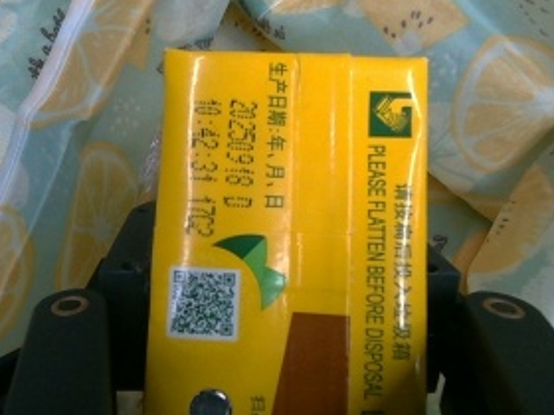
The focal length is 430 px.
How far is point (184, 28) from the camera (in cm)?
12.6
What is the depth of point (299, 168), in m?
0.05
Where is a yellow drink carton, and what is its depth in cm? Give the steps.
Position in the image: (277, 226)
Opposite edges: (153, 245), (426, 252)
Apparent size = sqrt((426 - 153)^2 + (252 - 245)^2) = 273 px
Real size ≈ 3.4 cm
Depth = focal length * real size / apparent size = 430 * 3.4 / 273 = 5.4 cm
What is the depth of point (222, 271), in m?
0.05
